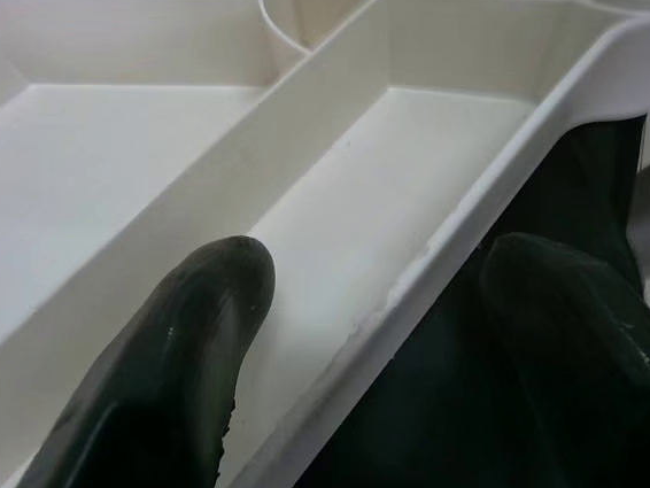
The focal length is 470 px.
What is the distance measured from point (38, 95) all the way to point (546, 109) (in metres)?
0.198

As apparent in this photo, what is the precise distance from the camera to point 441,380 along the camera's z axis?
10.1cm

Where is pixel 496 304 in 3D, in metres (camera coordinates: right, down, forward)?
(0.033, 0.012, 0.090)

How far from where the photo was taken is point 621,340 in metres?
0.060

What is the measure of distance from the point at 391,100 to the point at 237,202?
6.9cm

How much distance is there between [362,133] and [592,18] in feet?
0.229

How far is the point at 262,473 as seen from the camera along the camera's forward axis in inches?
2.89

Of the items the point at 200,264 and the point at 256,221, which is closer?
the point at 200,264

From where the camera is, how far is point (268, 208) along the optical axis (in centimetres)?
13.2

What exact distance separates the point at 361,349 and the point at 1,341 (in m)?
0.071

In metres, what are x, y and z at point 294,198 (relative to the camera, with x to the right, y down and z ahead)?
(-0.009, -0.013, 0.136)

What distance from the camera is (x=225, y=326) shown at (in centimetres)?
7.3

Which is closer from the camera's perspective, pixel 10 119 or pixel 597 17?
pixel 597 17

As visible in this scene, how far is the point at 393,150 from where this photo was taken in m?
0.144

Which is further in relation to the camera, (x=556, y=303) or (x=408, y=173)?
(x=408, y=173)

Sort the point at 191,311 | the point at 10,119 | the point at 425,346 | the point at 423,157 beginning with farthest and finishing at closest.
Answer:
the point at 10,119
the point at 423,157
the point at 425,346
the point at 191,311

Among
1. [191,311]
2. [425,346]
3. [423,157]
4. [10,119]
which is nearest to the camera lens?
[191,311]

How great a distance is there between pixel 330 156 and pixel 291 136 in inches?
0.69

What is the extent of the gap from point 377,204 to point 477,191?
0.128ft

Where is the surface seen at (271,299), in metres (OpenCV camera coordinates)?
(-0.010, 0.011, 0.091)

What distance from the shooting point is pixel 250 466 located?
0.075m

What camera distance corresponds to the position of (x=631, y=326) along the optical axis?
61 millimetres

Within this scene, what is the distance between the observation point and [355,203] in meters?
0.134
